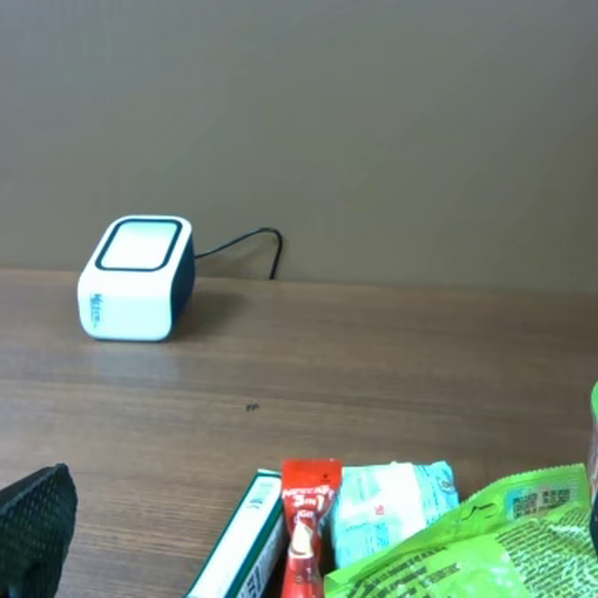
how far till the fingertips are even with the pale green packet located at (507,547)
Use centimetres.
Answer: roughly 9.5 centimetres
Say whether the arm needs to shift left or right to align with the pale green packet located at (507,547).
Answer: right
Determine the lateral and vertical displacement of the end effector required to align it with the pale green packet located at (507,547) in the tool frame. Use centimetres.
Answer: right by 7.5 centimetres, down by 12.3 centimetres
